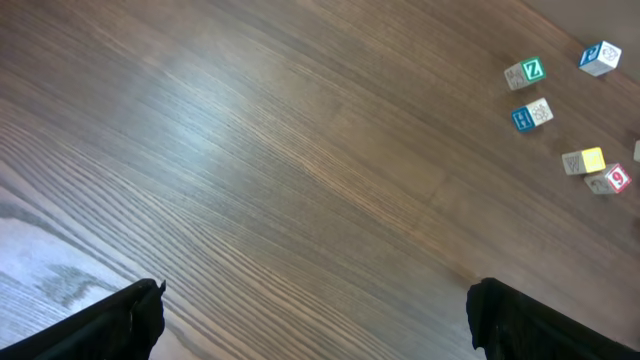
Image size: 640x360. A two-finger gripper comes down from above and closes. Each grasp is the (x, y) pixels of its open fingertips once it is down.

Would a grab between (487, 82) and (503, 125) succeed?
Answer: No

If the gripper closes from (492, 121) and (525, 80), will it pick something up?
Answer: No

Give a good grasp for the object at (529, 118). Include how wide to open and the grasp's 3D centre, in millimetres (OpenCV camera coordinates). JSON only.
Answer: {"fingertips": [[524, 95], [525, 139]], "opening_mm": 63, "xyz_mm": [281, -88, 444]}

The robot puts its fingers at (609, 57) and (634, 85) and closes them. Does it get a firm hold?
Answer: No

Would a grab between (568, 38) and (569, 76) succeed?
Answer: No

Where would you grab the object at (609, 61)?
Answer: [[572, 44], [615, 78]]

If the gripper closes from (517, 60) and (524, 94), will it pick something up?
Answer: Yes

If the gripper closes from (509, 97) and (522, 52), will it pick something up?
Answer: Yes

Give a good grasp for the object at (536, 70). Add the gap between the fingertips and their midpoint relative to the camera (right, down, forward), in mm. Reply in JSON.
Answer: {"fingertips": [[513, 57], [527, 97]], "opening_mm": 60, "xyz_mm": [279, -145, 450]}

